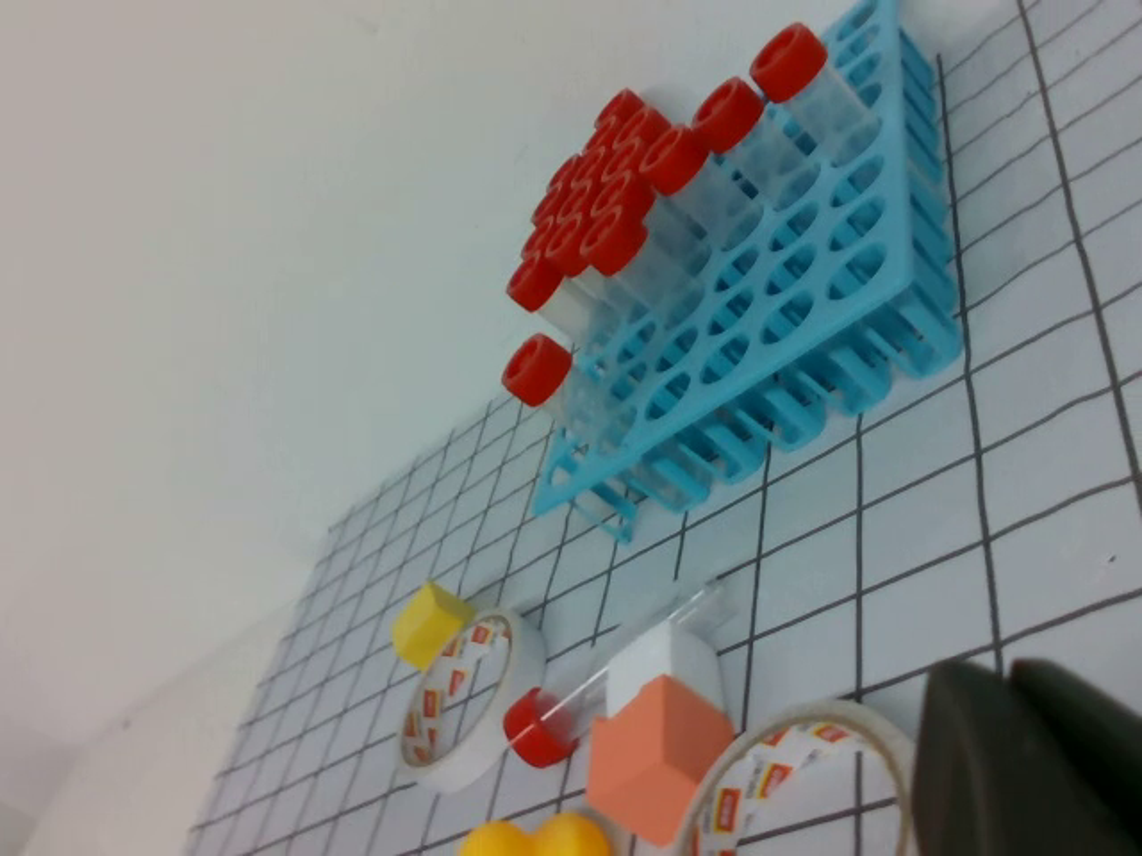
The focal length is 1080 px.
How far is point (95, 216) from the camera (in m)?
0.767
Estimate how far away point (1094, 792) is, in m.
0.086
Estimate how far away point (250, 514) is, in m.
0.967
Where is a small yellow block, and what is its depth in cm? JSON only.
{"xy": [434, 616], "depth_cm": 56.9}
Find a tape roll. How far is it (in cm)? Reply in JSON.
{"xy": [450, 748], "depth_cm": 53.0}
